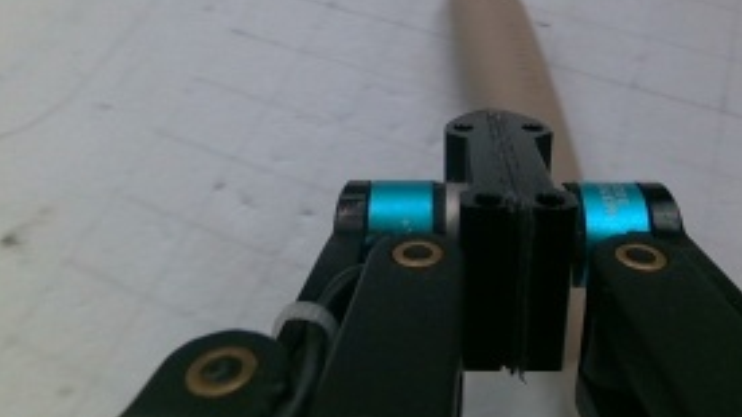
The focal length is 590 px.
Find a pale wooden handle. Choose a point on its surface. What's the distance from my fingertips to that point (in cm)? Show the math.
Where the fingertips would meet: at (485, 173), depth ≈ 11.4 cm
Pale wooden handle: at (501, 55), depth ≈ 15.8 cm
Forward = object depth - fingertip depth = 15.8 - 11.4 = 4.4 cm
Right of the fingertips ≈ 0.8 cm
Down from the fingertips ≈ -2.9 cm
Straight-line distance = √(forward² + right² + down²) = √(4.4² + 0.8² + (-2.9)²) = 5.3 cm
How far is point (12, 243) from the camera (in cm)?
14.3
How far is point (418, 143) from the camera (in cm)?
15.5
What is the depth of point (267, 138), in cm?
15.7
